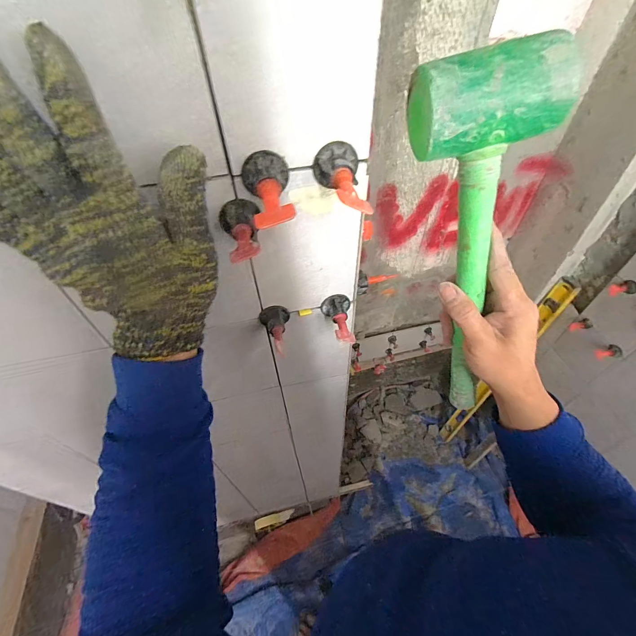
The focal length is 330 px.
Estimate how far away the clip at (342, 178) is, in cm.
21.5
